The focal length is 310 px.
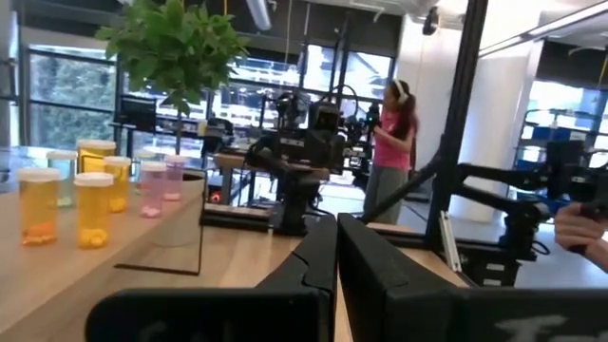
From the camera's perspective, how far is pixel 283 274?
0.212 feet

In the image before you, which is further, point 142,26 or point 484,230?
point 484,230

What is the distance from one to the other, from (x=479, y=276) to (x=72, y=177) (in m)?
0.885

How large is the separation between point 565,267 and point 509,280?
3.295 metres

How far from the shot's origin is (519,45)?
13.001 feet

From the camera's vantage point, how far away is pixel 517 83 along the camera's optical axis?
13.234ft

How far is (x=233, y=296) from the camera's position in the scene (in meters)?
0.036

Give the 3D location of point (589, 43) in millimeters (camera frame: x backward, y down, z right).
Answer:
(-4071, -1743, 3765)

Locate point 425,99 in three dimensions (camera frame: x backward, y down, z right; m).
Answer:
(-4.173, -1.016, 1.605)

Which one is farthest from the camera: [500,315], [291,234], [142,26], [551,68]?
[551,68]

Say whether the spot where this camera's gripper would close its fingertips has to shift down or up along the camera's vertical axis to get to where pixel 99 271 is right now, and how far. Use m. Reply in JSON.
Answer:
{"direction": "down", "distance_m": 0.056}

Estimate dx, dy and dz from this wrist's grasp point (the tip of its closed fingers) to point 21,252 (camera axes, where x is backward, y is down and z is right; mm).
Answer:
(-130, 42, -234)

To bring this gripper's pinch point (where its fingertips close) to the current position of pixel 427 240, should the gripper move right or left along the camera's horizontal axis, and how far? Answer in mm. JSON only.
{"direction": "right", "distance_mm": 303}

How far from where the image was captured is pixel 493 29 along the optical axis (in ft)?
13.114

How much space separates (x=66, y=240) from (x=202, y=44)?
1.263ft

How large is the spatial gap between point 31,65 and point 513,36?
19.949ft

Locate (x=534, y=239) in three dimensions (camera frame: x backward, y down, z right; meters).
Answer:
(-0.794, 0.172, 0.593)

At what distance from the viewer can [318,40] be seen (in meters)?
4.273

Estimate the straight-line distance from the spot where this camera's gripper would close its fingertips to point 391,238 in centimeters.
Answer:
73.7

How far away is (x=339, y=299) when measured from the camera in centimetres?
50.6

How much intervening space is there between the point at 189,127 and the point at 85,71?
1.454m

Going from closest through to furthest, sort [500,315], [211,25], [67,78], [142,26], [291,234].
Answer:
[500,315] → [142,26] → [211,25] → [291,234] → [67,78]

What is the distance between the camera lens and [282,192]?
0.776 meters

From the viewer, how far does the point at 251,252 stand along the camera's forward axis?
644mm

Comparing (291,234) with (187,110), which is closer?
(187,110)

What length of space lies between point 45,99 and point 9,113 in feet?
1.291

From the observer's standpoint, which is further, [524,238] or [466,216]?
[466,216]
